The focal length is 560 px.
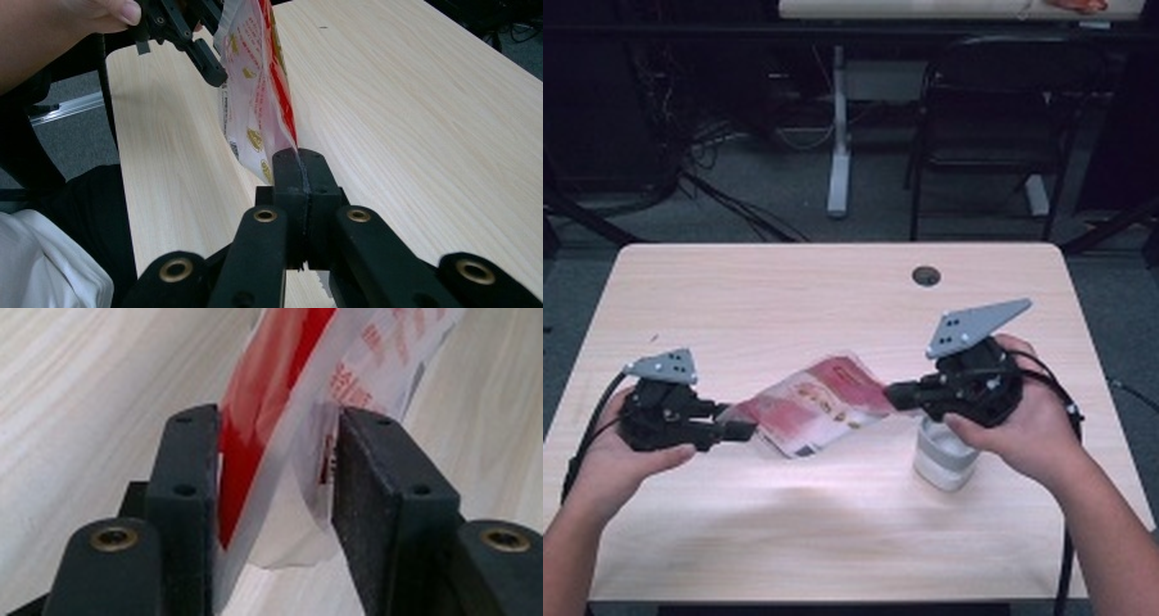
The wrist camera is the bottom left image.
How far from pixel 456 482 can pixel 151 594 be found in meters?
0.25

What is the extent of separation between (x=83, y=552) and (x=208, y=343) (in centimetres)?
23.0

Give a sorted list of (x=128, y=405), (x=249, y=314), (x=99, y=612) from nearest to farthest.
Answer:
(x=99, y=612), (x=128, y=405), (x=249, y=314)

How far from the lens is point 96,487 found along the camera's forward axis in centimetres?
23.0

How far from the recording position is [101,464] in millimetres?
236

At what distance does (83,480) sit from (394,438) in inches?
6.56

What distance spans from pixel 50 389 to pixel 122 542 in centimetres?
19.7

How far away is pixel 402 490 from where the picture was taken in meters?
0.08

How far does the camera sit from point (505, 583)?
66 mm

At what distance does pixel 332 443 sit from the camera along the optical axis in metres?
0.11

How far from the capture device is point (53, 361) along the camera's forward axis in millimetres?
256

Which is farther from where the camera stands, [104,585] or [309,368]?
[309,368]

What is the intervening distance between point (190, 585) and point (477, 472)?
0.800 feet

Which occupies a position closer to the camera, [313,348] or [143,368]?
[313,348]

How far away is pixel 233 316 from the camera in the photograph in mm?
302

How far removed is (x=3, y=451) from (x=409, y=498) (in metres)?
0.20

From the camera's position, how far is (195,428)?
10.3cm

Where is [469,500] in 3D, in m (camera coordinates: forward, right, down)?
(0.284, 0.098, 0.019)

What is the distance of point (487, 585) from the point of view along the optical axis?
0.07m

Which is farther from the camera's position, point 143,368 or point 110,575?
point 143,368

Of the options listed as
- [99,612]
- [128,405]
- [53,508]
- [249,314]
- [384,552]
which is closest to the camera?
[99,612]

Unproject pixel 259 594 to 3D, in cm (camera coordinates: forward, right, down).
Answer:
(22.8, -0.5, 5.3)

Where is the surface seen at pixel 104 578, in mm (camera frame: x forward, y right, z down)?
(65, -20, 14)
